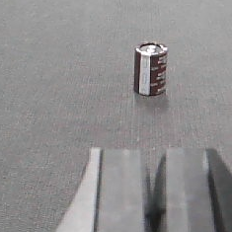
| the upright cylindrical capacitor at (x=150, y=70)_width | 28 millimeters |
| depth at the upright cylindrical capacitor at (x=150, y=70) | 428 millimeters |
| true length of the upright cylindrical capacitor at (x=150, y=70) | 47 millimeters |
